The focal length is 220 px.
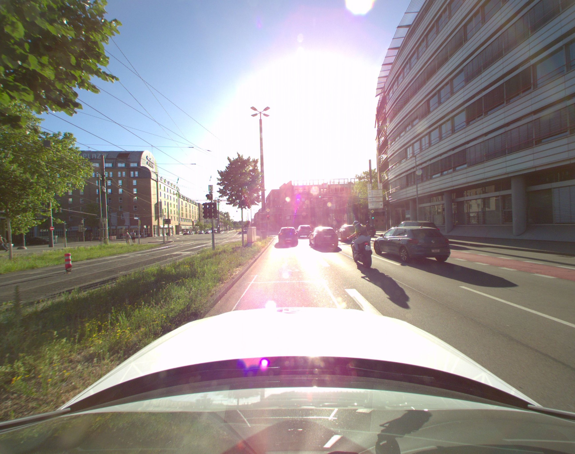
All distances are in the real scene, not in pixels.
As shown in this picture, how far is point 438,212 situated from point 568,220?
569 inches

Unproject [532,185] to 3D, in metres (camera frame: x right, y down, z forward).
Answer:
(15.70, -2.61, 13.99)

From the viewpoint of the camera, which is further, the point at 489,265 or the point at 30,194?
the point at 30,194

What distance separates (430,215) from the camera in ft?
79.1

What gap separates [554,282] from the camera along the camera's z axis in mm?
5450

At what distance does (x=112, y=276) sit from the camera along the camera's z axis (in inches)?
322

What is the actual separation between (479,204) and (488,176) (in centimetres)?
350

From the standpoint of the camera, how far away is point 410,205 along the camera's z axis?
26365mm

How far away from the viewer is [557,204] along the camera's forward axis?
12.7 meters

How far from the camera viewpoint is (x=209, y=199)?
14.6 meters

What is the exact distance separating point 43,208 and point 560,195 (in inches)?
1240

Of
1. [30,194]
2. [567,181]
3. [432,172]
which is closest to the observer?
[567,181]

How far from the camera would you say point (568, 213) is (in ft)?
40.2

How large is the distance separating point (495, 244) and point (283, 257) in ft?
44.2

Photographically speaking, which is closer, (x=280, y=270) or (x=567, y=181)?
(x=280, y=270)

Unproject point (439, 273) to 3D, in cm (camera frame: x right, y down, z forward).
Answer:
(458, 145, 667)

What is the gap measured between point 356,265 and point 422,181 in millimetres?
20289

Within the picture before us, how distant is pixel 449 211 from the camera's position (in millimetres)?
20072

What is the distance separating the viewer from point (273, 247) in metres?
15.9

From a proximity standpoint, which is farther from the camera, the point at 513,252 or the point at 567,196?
the point at 567,196

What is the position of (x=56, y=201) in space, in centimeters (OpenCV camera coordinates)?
(-3316, -337, 3030)

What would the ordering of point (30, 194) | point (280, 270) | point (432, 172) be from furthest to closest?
point (432, 172)
point (30, 194)
point (280, 270)

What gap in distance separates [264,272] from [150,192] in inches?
3111
